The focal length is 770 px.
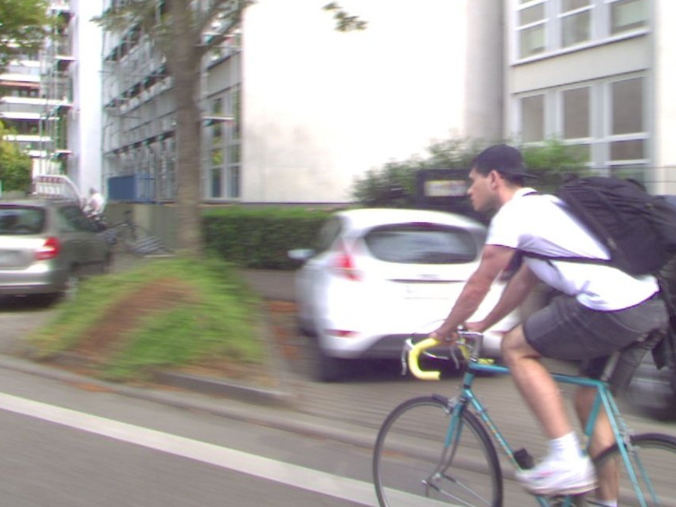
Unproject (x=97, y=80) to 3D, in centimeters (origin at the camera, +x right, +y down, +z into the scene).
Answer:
(-1054, -750, 3582)

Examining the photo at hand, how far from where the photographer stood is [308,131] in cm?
2023

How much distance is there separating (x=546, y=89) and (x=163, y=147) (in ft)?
51.1

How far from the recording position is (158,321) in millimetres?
7017

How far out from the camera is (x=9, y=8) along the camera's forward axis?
68.0 ft

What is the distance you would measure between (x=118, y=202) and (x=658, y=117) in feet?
65.3

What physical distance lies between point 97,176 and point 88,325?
2969 centimetres

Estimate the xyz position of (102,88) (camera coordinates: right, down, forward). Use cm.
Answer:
(-1034, -718, 3594)

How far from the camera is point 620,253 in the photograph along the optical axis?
262 centimetres

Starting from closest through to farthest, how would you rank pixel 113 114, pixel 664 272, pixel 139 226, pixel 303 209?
pixel 664 272, pixel 303 209, pixel 139 226, pixel 113 114

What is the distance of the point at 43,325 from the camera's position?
919 cm

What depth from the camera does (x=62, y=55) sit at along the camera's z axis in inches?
1413

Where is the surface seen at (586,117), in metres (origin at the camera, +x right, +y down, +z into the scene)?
(7.36, -3.86, 21.80)

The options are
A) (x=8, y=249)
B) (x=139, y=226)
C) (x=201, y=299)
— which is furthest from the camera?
(x=139, y=226)

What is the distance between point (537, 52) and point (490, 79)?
6.70 ft

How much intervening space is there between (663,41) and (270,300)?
10.2 meters

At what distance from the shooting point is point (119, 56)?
116 ft

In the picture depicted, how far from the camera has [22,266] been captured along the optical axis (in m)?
10.9

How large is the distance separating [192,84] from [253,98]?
8736 mm

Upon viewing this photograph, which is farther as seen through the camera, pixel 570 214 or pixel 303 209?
pixel 303 209

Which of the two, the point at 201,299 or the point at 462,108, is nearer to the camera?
the point at 201,299

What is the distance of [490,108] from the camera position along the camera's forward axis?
22421mm
